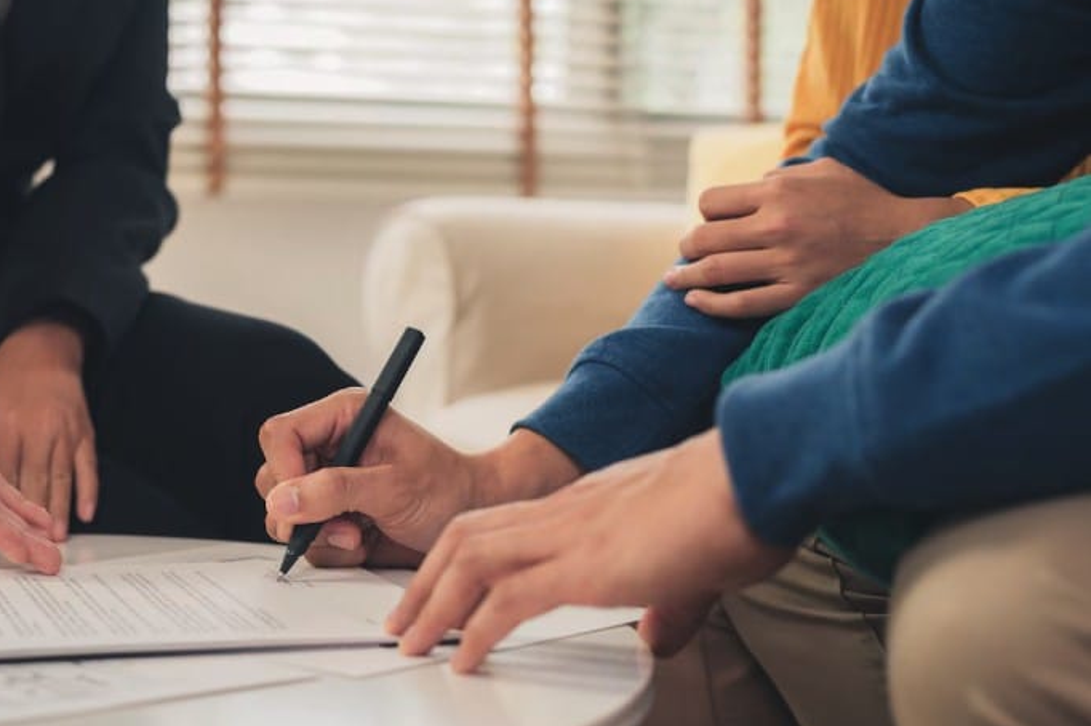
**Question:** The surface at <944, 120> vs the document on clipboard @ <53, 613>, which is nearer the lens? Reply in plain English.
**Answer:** The document on clipboard @ <53, 613>, by the look of it.

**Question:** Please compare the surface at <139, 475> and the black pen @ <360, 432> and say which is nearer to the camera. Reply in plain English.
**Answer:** The black pen @ <360, 432>.

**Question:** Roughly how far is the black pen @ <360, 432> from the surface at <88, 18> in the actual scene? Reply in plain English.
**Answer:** About 0.49m apart.

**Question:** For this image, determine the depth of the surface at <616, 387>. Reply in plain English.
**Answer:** I'd estimate 1.22m.

